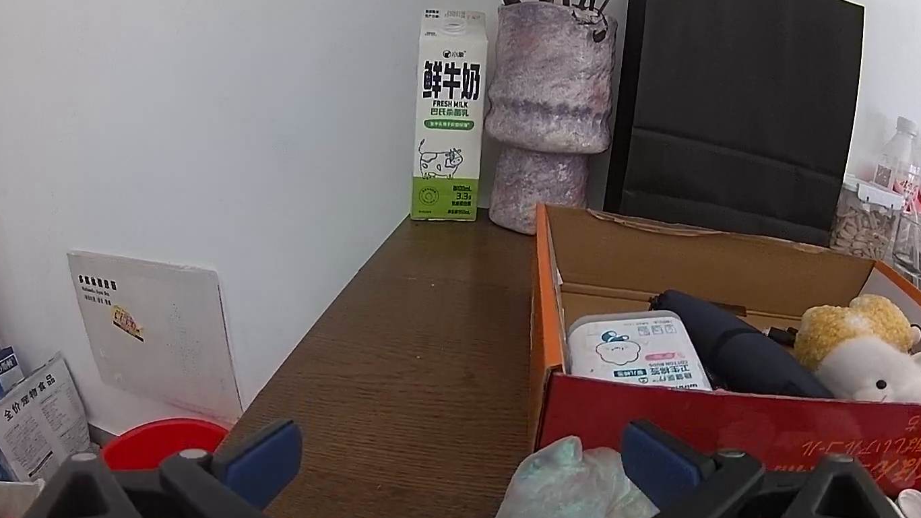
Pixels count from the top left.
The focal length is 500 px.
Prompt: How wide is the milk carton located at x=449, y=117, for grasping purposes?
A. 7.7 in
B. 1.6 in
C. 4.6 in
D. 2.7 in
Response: D

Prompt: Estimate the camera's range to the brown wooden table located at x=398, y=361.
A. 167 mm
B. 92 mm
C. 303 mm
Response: C

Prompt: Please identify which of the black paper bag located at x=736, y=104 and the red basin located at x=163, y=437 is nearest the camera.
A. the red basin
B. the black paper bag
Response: B

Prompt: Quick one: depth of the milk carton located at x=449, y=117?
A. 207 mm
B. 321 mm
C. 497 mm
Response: C

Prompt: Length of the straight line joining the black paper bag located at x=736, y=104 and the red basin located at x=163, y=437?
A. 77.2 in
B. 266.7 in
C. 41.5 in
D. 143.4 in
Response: C

